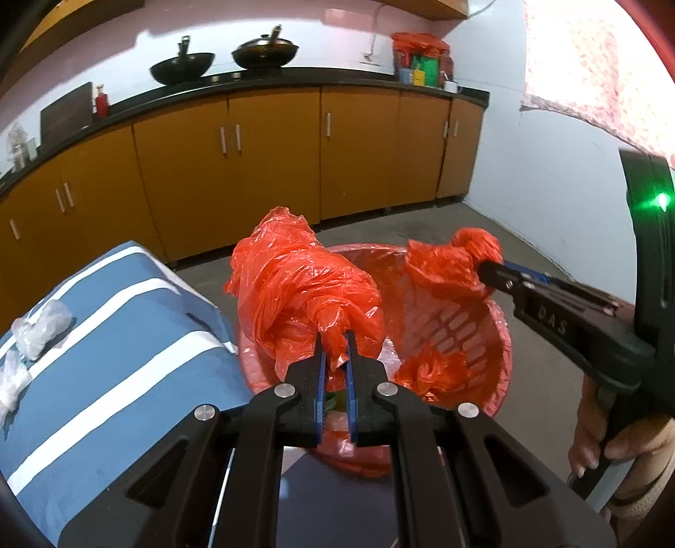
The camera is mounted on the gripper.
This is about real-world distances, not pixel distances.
The distance separating point (x=225, y=256) and point (x=432, y=178) is roughly 4.0 feet.
Between point (x=225, y=256) and point (x=378, y=369), the greater distance from the camera belongs to point (x=225, y=256).
Between point (x=150, y=423) and point (x=530, y=203), the one more in the foreground is point (x=150, y=423).
Point (x=324, y=241) lies at roughly 4.1 feet from the camera.
In the real scene, point (x=530, y=203) and point (x=378, y=369) are separated by 5.5 feet, point to point.
Measured from the camera, point (x=432, y=178) is 4.6 feet away.
